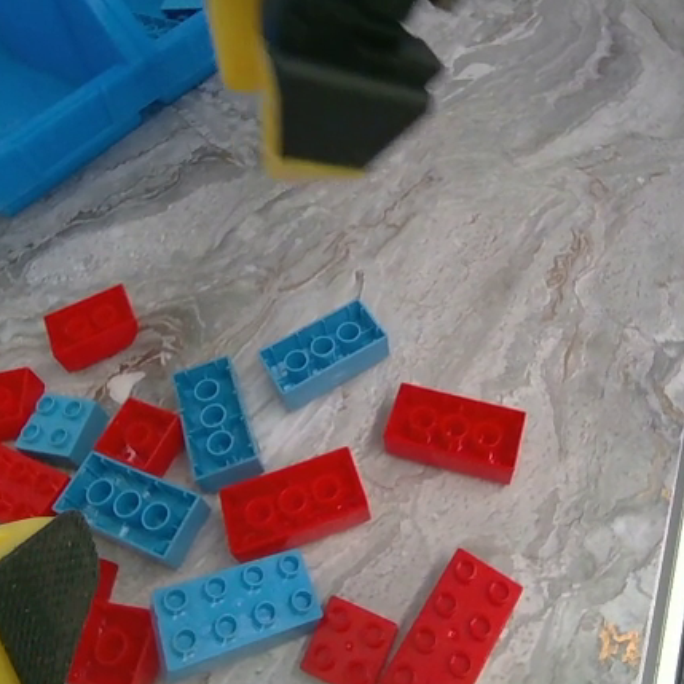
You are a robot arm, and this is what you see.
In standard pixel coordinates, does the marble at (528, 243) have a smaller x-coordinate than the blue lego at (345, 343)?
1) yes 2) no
2
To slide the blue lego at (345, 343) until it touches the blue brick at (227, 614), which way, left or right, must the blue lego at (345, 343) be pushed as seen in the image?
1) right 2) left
2
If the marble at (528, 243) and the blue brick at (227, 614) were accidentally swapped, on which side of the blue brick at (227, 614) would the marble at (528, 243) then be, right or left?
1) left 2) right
1
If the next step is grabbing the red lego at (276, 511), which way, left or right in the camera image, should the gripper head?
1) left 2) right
1
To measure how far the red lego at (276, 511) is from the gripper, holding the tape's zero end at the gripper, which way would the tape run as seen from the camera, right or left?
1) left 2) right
1
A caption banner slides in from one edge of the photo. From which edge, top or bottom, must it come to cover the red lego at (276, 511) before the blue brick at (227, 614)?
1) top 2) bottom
1
